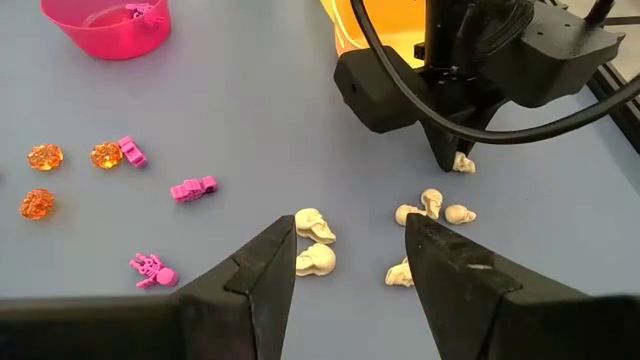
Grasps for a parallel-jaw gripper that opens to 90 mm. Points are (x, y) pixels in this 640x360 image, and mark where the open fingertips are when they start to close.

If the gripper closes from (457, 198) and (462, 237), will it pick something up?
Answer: Yes

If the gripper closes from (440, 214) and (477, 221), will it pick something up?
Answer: No

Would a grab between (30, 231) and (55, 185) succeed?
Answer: Yes

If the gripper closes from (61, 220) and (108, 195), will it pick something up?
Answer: No

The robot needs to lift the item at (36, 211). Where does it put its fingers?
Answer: [[16, 230], [66, 185]]

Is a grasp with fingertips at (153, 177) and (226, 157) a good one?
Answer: No

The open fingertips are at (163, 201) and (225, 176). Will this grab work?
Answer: Yes

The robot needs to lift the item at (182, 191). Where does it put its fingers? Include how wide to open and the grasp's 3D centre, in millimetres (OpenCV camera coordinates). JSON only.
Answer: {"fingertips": [[189, 176], [203, 208]], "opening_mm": 33, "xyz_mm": [-99, 10, 262]}

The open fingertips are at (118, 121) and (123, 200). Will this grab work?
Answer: No

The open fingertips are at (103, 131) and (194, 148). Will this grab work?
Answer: No

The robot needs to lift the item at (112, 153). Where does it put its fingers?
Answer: [[73, 148], [170, 165]]

